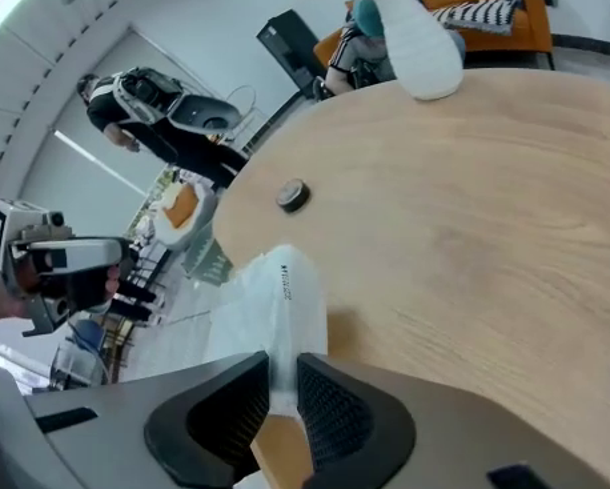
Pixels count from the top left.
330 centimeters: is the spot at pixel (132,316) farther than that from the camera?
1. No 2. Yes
1
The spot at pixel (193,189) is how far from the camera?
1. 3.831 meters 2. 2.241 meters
2
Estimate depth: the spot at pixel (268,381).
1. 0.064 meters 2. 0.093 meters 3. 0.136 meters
2
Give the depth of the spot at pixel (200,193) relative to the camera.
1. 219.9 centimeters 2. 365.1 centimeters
1
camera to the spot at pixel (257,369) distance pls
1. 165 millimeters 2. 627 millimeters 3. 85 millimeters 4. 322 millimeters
3
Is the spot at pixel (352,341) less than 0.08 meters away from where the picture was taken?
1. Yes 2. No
2
